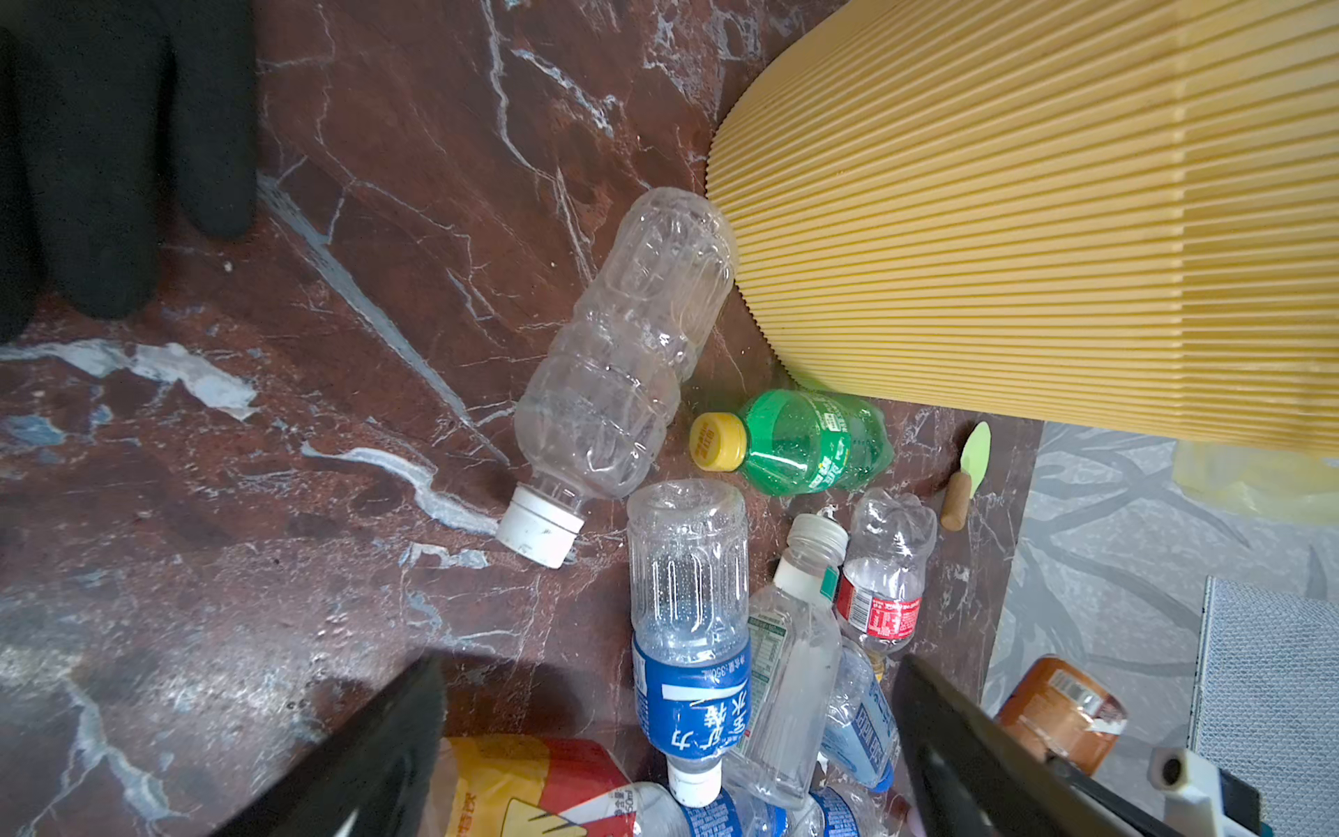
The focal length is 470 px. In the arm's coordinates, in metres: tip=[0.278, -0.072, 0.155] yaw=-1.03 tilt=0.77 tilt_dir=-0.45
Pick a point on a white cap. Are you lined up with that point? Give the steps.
White cap: at (539, 528)
Going straight down, the gripper lands at: (450, 521)
Error right in the image ~ 0.021 m
Error up in the image ~ 0.004 m
Image right, in the arm's axes = (cos(yaw), sin(yaw)) = (cos(-1.03), sin(-1.03)) = (0.515, -0.857)
Image up, in the arm's axes = (-sin(yaw), cos(yaw)) = (0.857, 0.515)
Move = error right * image right + error up * image up = 0.021 * (0.515, -0.857) + 0.004 * (0.857, 0.515) = (0.014, -0.016) m
Goal = tip + move = (0.278, -0.072) + (0.014, -0.016) = (0.292, -0.088) m
Distance to move = sqrt(0.014**2 + (-0.016)**2) = 0.021 m
Lined up (within 0.02 m)? 0.021 >= 0.02, so no
